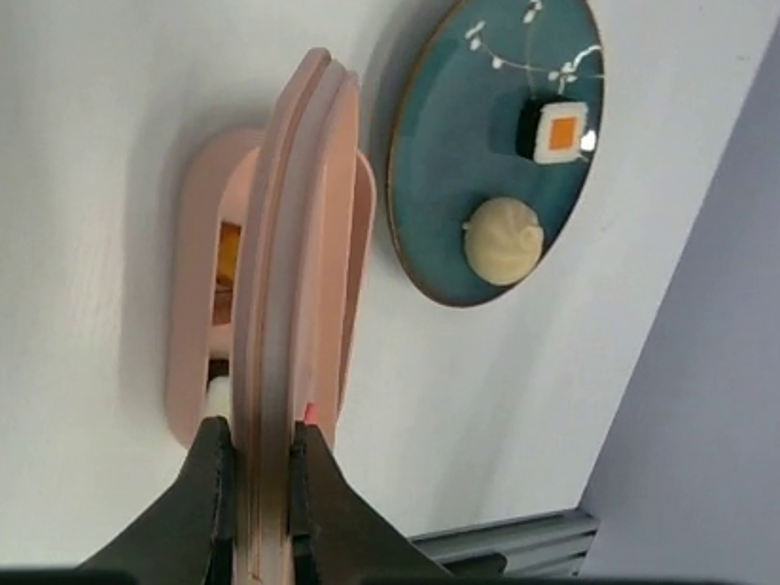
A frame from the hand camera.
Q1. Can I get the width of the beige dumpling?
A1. 2.2 inches

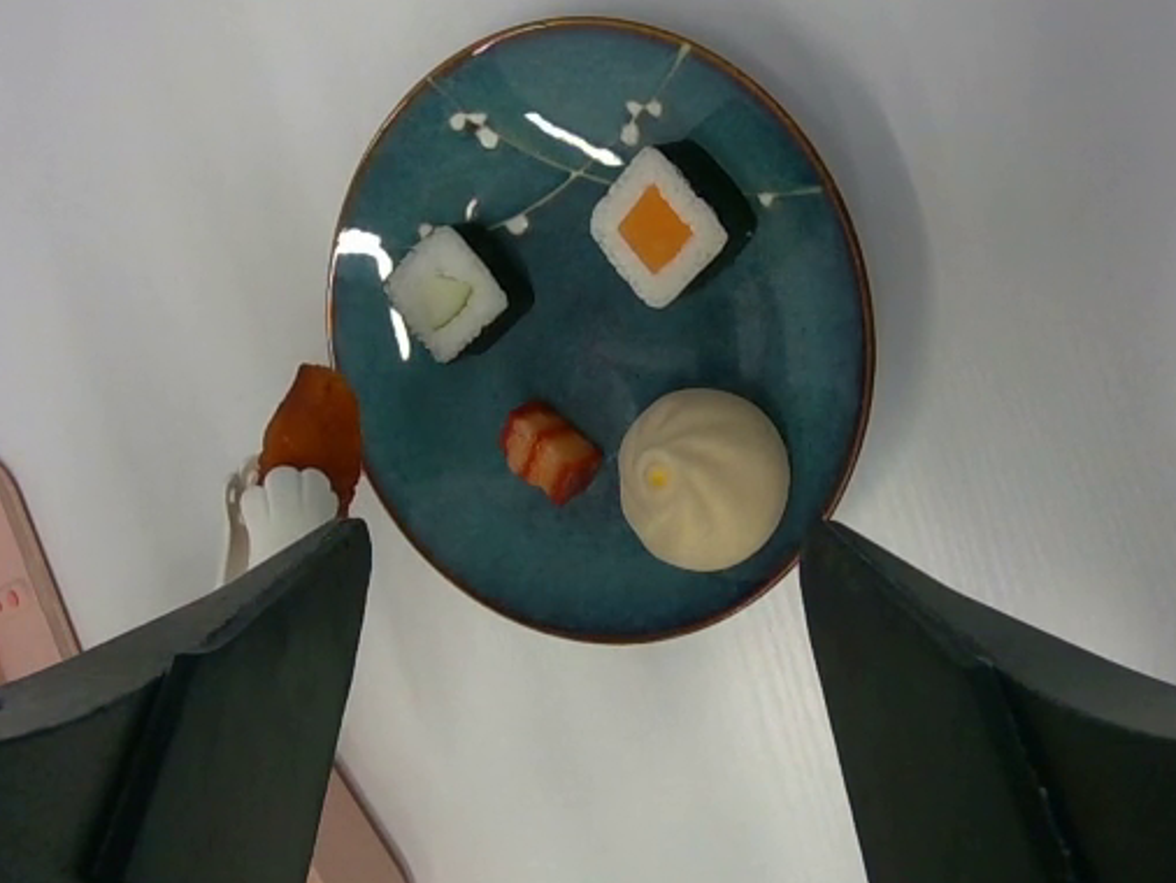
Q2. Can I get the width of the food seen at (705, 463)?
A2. 2.1 inches

